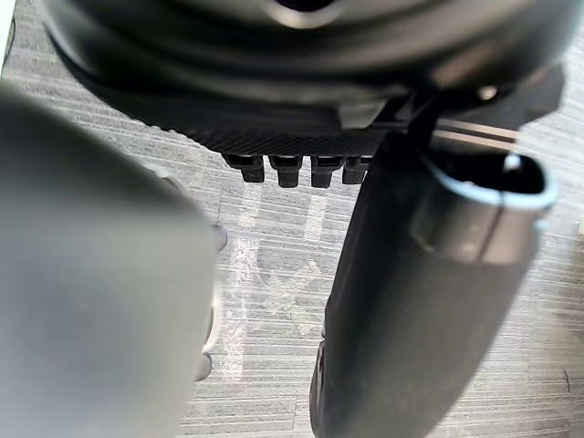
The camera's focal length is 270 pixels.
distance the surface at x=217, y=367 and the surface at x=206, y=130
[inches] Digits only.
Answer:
25
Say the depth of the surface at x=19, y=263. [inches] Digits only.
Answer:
5
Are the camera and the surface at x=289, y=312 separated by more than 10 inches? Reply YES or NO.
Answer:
YES
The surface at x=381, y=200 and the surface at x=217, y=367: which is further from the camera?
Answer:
surface at x=217, y=367
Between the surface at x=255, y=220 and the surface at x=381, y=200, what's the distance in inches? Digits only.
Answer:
22
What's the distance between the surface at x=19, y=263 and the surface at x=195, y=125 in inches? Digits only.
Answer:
5
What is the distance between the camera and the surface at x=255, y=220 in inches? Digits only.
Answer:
24
